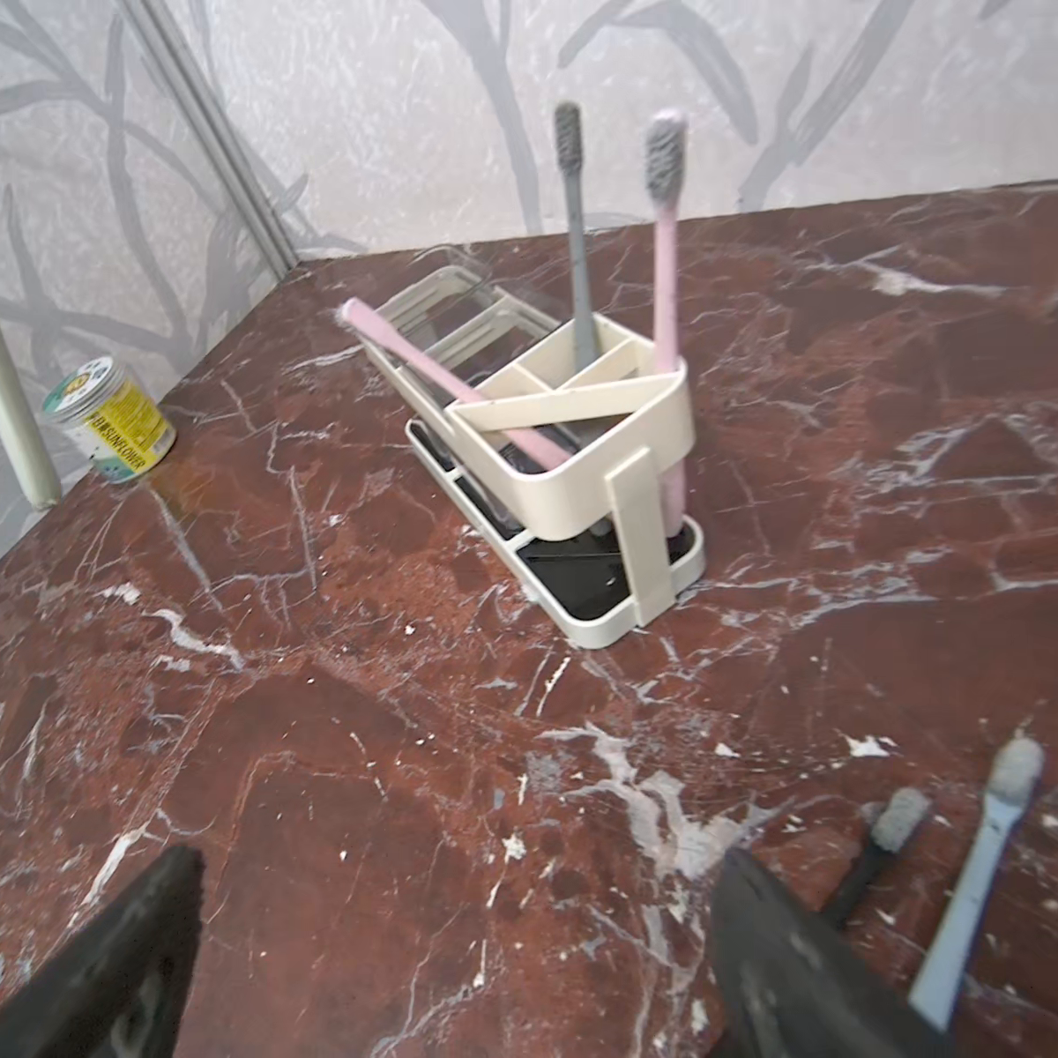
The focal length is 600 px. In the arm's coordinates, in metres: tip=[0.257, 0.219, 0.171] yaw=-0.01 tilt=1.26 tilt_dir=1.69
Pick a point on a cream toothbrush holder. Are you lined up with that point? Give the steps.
Cream toothbrush holder: pixel (651, 439)
Spot straight below the gripper: (627, 1027)
Offset right in the image ≈ 0.055 m
Offset up in the image ≈ 0.154 m
Image right, in the arm's axes = (cos(yaw), sin(yaw)) = (cos(-0.01), sin(-0.01)) = (1.000, -0.010)
Image up, in the arm's axes = (-sin(yaw), cos(yaw)) = (0.010, 1.000)
Move = offset right × image right + offset up × image up = 0.055 × (1.000, -0.010) + 0.154 × (0.010, 1.000) = (0.057, 0.153) m
Target = tip + move = (0.257, 0.219) + (0.057, 0.153) = (0.314, 0.372) m
Distance to move = √(0.057² + 0.153²) = 0.163 m
Lined up (within 0.02 m)? 0.163 ≥ 0.02, so no
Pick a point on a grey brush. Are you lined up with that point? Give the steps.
Grey brush: pixel (575, 227)
Spot straight below the gripper: (627, 1027)
Offset right in the image ≈ 0.048 m, after correcting for the viewing angle (in raw pixels, the point is left of the landing spot)
Offset up in the image ≈ 0.227 m
Image right, in the arm's axes = (cos(yaw), sin(yaw)) = (cos(-0.01), sin(-0.01)) = (1.000, -0.010)
Image up, in the arm's axes = (-sin(yaw), cos(yaw)) = (0.010, 1.000)
Move = offset right × image right + offset up × image up = 0.048 × (1.000, -0.010) + 0.227 × (0.010, 1.000) = (0.050, 0.227) m
Target = tip + move = (0.257, 0.219) + (0.050, 0.227) = (0.307, 0.446) m
Distance to move = √(0.050² + 0.227²) = 0.232 m
Lined up (within 0.02 m)? 0.232 ≥ 0.02, so no
